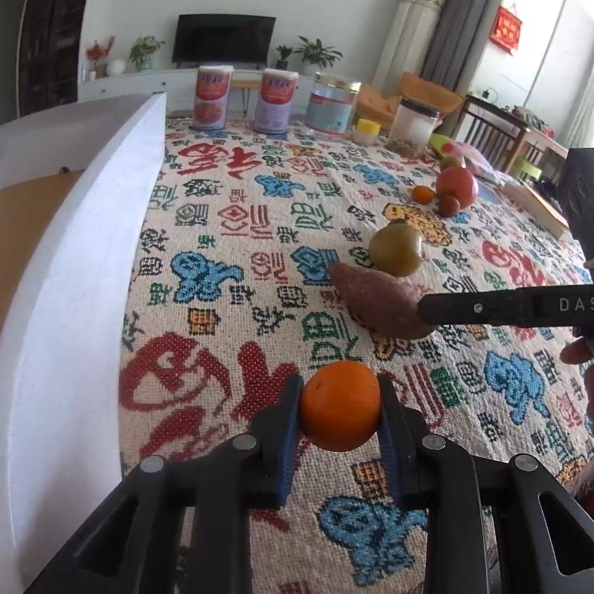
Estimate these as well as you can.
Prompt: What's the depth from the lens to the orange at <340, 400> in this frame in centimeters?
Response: 9.7

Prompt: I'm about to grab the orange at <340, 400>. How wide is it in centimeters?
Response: 2.7

